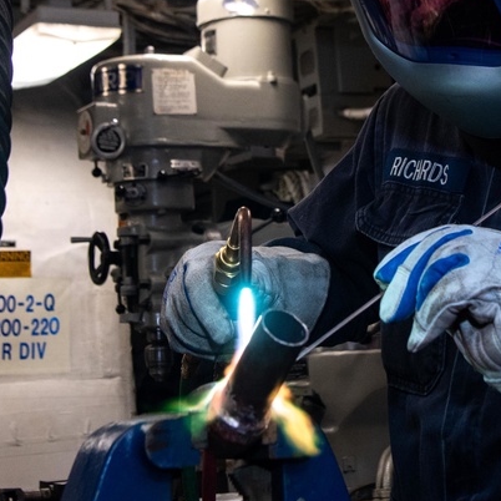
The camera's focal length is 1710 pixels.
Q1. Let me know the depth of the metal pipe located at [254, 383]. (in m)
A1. 1.330 metres

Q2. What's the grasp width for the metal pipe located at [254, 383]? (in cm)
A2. 4.0 centimetres

